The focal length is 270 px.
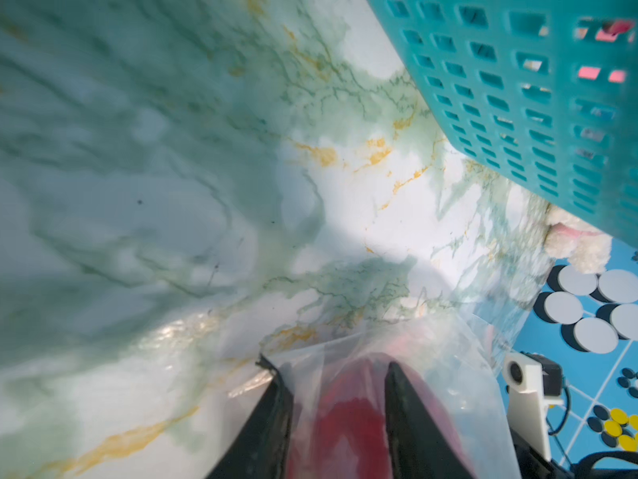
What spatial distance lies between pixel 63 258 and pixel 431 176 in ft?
0.549

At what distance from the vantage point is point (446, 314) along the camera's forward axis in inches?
10.48

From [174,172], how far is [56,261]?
0.033 metres

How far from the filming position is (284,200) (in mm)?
103

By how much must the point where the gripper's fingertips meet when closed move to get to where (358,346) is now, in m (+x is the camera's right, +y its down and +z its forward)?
(0.019, 0.016, 0.069)

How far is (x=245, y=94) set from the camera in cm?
8.0

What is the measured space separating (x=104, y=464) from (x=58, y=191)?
88mm

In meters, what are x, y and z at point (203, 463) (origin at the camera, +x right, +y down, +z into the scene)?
(-0.051, 0.093, 0.127)

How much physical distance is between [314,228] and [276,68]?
0.192ft

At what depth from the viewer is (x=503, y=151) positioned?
0.120 meters

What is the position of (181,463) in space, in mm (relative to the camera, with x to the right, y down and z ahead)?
(-57, 87, 119)

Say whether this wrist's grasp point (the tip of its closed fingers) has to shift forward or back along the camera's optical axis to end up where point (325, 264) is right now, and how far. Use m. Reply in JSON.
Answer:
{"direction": "forward", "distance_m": 0.033}

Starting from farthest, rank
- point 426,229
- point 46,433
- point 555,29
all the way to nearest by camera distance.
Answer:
point 426,229, point 46,433, point 555,29

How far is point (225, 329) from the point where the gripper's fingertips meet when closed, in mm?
45

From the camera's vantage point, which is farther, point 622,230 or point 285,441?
point 622,230

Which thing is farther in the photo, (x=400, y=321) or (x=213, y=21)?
(x=400, y=321)

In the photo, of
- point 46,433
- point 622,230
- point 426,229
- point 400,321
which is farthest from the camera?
point 400,321

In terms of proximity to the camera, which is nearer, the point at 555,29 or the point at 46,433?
the point at 555,29

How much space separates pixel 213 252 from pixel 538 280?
758 millimetres

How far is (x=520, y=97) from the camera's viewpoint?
84 millimetres

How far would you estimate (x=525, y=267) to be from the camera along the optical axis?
447 mm

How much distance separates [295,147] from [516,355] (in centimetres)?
34.6

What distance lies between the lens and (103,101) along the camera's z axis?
63 millimetres

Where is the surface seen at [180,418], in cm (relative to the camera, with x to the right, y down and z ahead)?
(-5.3, 6.4, 11.0)

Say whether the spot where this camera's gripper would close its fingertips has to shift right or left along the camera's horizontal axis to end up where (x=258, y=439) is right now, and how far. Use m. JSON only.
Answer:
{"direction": "left", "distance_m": 0.020}

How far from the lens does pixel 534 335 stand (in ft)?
2.371

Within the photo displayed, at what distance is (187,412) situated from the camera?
0.111m
